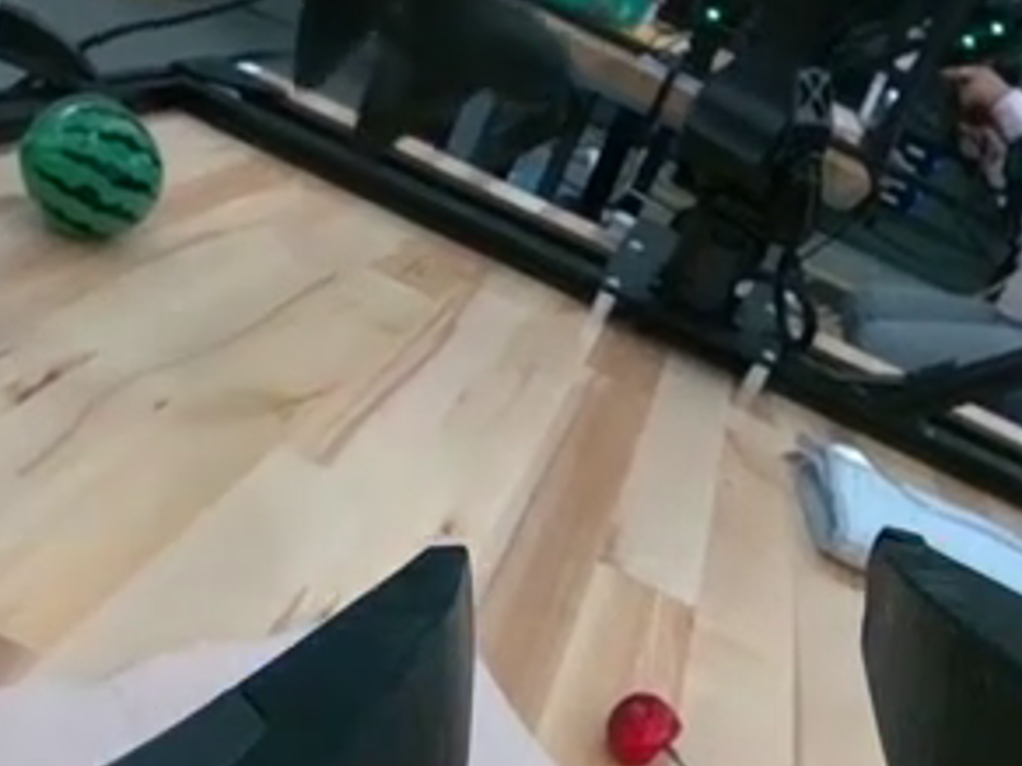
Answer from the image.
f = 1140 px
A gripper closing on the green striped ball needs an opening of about 6 cm.
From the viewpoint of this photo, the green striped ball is 50 cm away.
